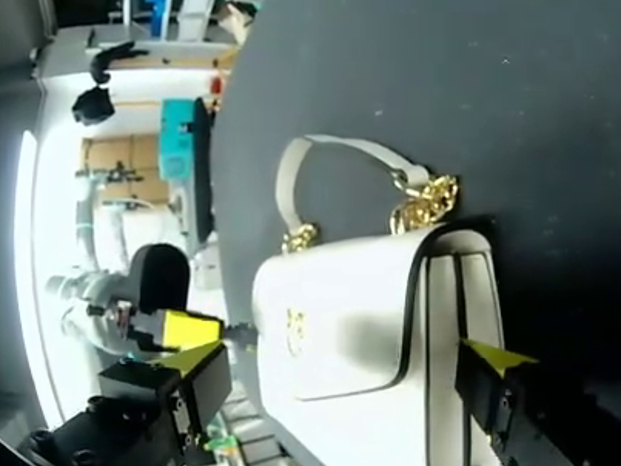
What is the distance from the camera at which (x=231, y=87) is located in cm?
61.1

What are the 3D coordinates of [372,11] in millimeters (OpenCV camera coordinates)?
(39, -152, 185)

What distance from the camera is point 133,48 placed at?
266.0 cm

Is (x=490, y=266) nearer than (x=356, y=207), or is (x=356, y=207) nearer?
(x=490, y=266)

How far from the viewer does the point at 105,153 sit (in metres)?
2.879

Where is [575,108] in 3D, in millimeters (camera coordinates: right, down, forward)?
(94, -45, 82)

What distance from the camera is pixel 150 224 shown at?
7.156 feet

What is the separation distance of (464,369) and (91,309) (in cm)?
33.9

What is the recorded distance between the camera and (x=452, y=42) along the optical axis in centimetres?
13.0

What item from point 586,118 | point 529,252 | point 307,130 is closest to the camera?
point 586,118

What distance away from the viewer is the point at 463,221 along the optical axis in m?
0.139

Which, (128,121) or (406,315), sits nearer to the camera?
(406,315)

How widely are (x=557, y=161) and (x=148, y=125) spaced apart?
362.2 cm

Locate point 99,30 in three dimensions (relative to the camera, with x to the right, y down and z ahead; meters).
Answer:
(-2.501, -2.258, 2.632)

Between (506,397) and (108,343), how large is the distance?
1.292 feet

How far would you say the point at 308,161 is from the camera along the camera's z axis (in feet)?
0.942

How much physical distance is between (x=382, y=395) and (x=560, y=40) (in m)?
0.156

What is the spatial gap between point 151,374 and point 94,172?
164.4 cm

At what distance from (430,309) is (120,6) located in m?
4.165

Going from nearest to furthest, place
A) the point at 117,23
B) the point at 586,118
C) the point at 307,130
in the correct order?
1. the point at 586,118
2. the point at 307,130
3. the point at 117,23

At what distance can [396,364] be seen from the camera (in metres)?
0.105

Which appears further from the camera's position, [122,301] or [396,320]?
[122,301]

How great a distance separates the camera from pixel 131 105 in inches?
105.86
